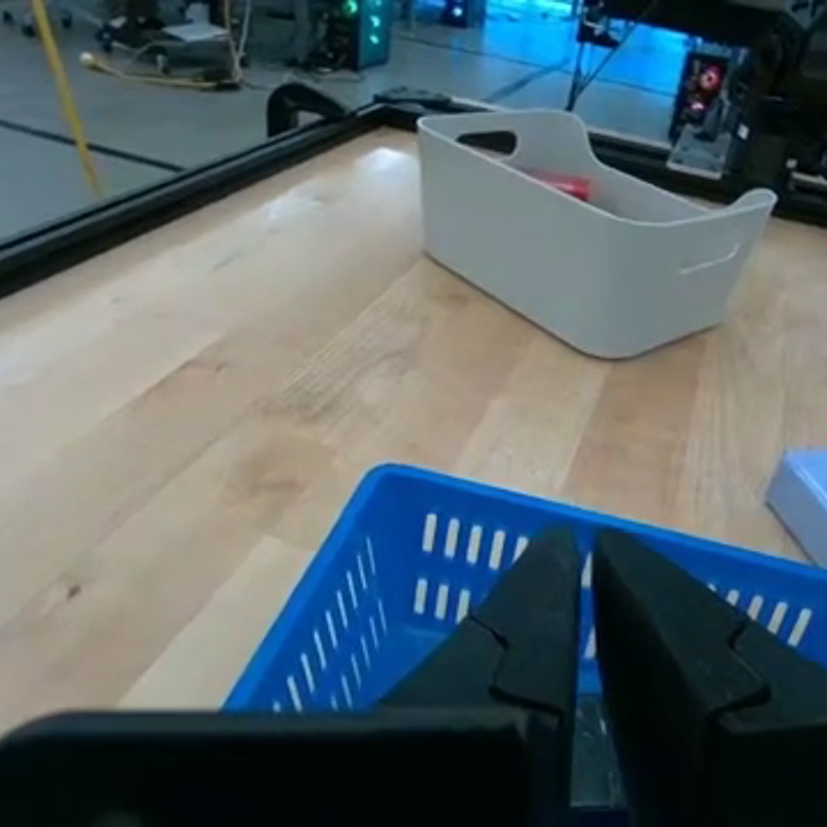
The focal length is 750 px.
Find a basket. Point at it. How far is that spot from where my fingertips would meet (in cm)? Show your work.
Where the fingertips would meet: at (582, 551), depth ≈ 11.0 cm
Basket: at (616, 267), depth ≈ 37.4 cm
Ahead = object depth − fingertip depth = 37.4 − 11.0 = 26.4 cm
Right of the fingertips ≈ 4.2 cm
Down from the fingertips ≈ -9.6 cm
Straight-line distance = √(ahead² + right² + down²) = √(26.4² + 4.2² + (-9.6)²) = 28.4 cm
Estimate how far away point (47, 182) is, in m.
2.718
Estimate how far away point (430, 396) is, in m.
0.369
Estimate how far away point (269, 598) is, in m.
0.256
